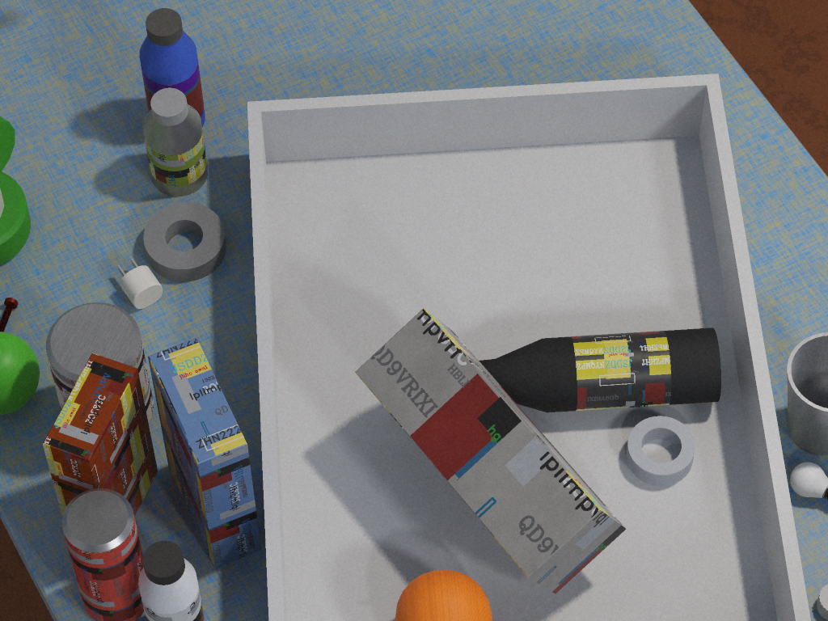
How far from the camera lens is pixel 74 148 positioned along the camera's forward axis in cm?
216.2

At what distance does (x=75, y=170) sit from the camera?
2.15 meters

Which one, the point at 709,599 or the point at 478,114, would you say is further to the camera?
the point at 478,114

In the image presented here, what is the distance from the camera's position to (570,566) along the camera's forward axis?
1.87m

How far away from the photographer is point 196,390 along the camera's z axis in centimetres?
183.2

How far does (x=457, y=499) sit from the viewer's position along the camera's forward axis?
6.469 ft

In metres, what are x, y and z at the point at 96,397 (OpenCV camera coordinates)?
(-0.235, 0.064, 1.840)

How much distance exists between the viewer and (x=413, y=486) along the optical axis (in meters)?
1.98

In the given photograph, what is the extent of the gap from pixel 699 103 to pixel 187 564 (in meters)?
0.62

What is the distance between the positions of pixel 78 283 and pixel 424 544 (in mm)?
382

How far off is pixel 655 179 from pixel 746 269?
0.17 meters

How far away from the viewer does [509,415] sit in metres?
1.87

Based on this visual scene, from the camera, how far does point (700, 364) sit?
1971 millimetres

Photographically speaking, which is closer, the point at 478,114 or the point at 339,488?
the point at 339,488

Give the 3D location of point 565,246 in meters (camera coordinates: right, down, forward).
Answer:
(0.128, -0.054, 2.100)

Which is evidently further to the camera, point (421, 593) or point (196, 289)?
point (196, 289)

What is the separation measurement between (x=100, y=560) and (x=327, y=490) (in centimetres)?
22.9

